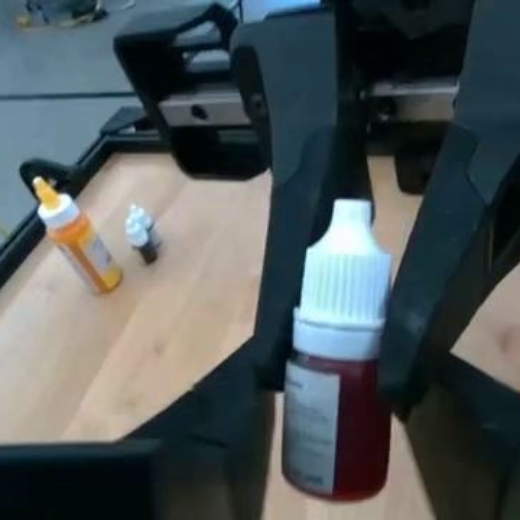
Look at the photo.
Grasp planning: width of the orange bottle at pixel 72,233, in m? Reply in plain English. A grasp on the orange bottle at pixel 72,233 requires a jaw opening of about 0.032 m.
